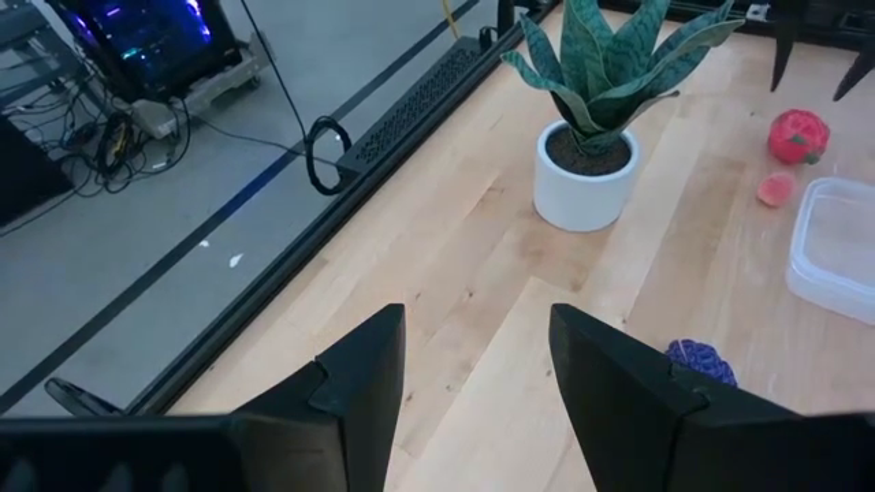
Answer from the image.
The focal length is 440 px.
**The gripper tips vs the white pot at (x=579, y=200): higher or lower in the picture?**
lower

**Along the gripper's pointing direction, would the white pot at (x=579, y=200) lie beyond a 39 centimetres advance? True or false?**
false

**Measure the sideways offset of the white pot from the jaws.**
11.9 centimetres right

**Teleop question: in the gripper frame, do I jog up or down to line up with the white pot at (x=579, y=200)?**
down

